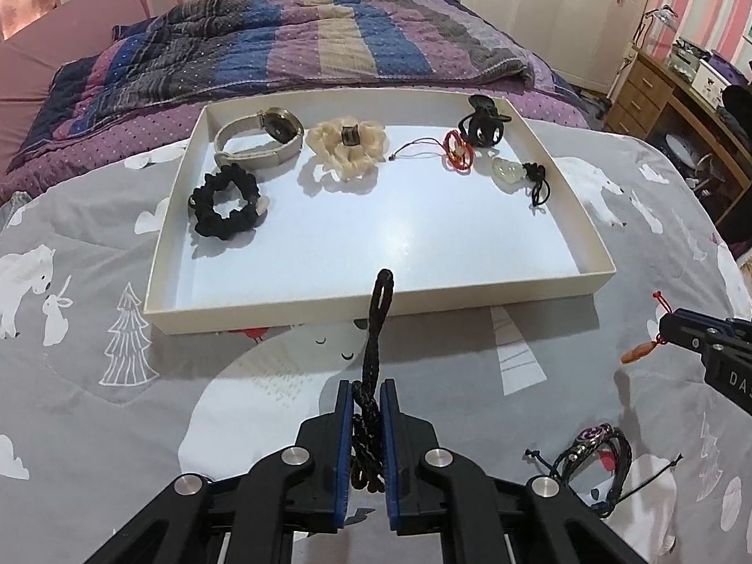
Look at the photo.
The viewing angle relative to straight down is 31 degrees.
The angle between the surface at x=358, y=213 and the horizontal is 1 degree.
